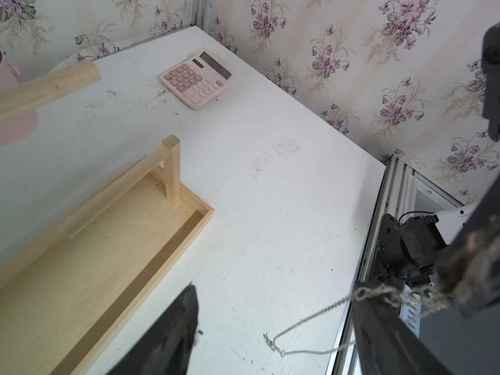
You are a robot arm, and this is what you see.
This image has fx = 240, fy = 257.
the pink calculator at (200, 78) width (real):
6 inches
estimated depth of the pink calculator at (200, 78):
23 inches
